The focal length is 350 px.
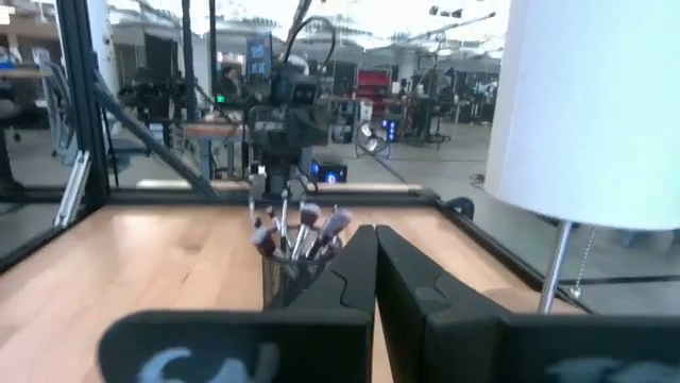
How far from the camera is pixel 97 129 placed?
26.44 inches

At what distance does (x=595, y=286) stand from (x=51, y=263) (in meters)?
2.961

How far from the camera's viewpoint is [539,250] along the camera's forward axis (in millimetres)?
2886

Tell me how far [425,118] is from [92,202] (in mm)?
4983

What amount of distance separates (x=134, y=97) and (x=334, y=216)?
1.898 m

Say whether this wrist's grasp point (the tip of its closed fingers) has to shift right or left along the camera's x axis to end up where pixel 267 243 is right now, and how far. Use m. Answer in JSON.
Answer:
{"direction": "left", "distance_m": 0.078}

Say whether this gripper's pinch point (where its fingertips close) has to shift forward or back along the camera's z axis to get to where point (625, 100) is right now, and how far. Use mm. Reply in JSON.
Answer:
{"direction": "forward", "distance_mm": 120}

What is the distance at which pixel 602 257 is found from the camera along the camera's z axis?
2.827 meters

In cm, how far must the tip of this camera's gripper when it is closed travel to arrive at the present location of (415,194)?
76.9

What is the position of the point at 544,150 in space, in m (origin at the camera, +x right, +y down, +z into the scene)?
(0.159, -0.031, 0.264)

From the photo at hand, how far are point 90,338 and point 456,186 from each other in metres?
4.442

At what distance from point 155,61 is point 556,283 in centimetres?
357.3

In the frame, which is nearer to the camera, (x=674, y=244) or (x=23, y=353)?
(x=23, y=353)

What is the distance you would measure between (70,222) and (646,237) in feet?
14.331

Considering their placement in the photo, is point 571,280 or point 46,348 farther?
point 571,280

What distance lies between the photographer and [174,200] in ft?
2.374

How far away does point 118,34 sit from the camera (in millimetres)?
3286

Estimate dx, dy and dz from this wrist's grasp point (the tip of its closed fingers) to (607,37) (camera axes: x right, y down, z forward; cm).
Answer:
(16.9, -12.1, 11.8)

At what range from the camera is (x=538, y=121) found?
26.5 cm

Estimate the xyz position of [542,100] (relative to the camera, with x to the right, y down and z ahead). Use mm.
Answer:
(156, -69, 261)

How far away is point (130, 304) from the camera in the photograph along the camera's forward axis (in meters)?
0.404

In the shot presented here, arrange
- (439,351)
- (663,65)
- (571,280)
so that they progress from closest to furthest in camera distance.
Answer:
(439,351) < (663,65) < (571,280)

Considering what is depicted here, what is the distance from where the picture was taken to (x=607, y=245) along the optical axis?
3062 mm

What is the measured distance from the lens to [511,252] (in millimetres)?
571

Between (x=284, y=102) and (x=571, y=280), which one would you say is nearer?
(x=284, y=102)

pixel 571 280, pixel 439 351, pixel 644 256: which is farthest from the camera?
pixel 644 256

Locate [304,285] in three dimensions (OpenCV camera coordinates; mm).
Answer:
(-33, 93, 343)
